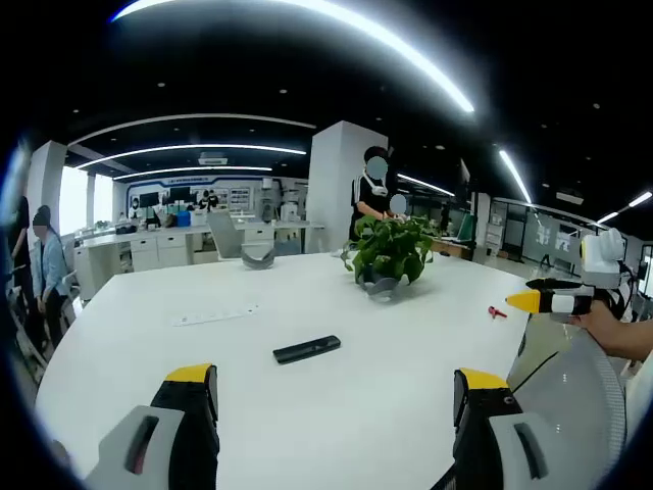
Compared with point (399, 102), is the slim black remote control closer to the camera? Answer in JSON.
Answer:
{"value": true}
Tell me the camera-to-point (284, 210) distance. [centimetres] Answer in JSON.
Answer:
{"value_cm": 347.0}
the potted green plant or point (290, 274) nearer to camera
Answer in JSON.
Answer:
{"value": "potted green plant"}
